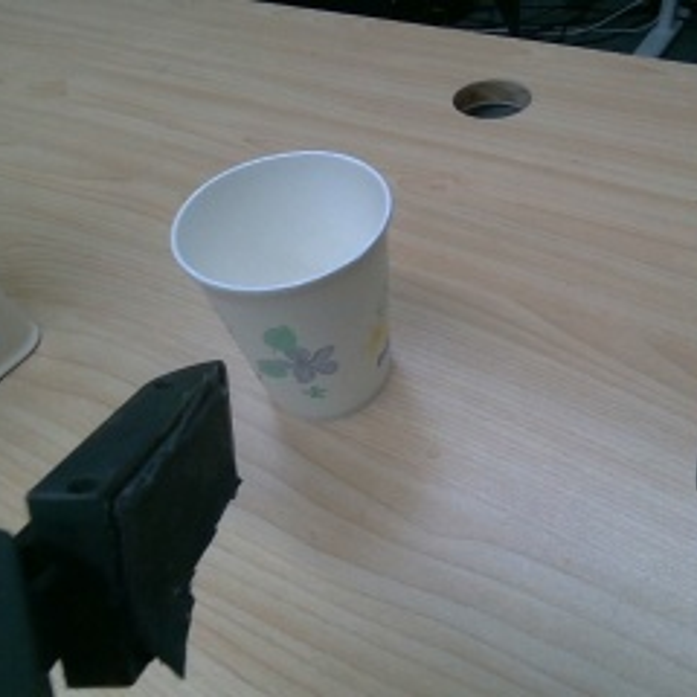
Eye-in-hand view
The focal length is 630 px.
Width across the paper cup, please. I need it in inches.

About 2.3 in.

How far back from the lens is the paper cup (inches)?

Estimated at 9.4 in.

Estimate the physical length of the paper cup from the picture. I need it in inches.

Around 3.7 in long.

